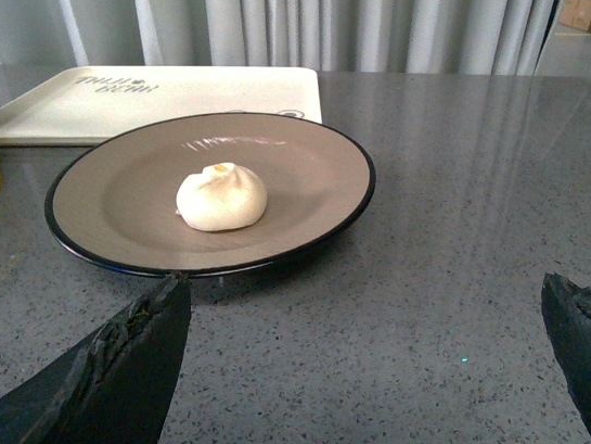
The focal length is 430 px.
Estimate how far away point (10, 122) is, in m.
0.504
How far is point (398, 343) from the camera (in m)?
0.240
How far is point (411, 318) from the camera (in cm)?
25.6
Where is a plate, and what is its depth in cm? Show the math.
Location: (117, 217)
Edge pixels: (45, 218), (374, 173)
Span in pixels = √((374 − 45)² + (218 − 173)²) = 332 px
Actual span ≈ 20.9 cm
Distance = focal length × actual span / span in pixels = 430 × 20.9 / 332 = 27.1 cm
